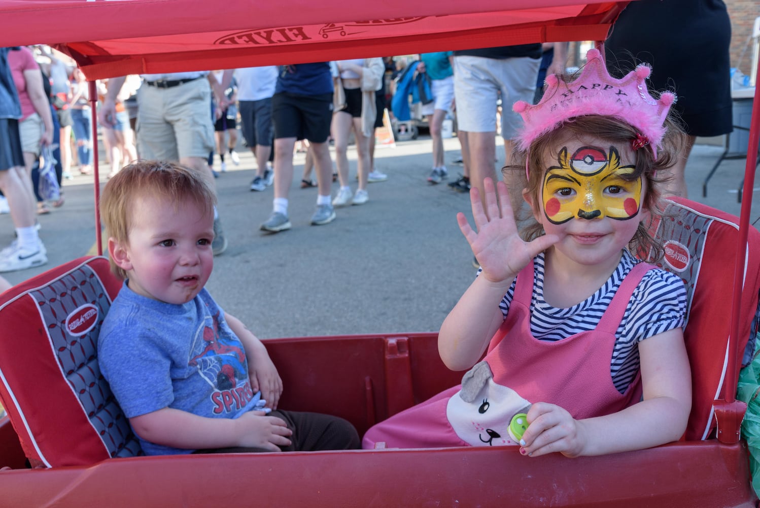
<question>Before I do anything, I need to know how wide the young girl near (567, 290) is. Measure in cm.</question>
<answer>23.7 cm</answer>
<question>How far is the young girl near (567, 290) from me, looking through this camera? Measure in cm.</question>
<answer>117.7 cm</answer>
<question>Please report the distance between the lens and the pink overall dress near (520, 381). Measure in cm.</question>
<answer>117.8 cm</answer>
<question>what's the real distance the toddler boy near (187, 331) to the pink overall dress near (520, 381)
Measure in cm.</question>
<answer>43.8 cm</answer>
